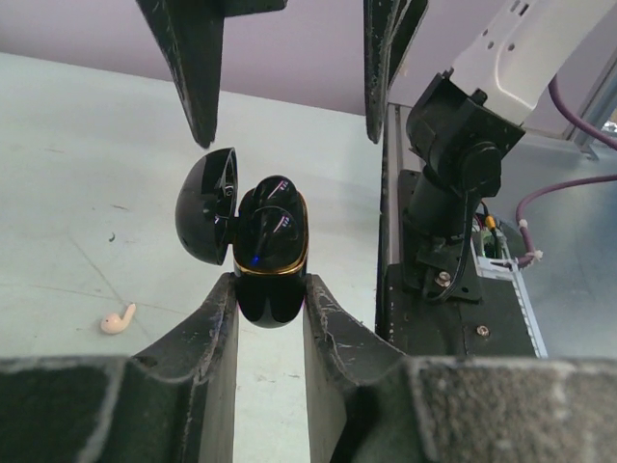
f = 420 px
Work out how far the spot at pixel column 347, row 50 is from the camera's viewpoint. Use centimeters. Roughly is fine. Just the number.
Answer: 65
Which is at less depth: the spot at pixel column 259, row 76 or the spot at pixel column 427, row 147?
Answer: spot at pixel column 427, row 147
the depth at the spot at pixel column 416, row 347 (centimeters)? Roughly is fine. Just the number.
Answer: 33
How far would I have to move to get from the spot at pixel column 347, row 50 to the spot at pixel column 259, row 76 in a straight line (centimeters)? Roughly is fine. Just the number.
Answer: 15
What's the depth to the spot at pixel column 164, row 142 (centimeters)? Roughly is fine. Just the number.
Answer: 52
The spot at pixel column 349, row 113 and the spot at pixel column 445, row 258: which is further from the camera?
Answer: spot at pixel column 349, row 113
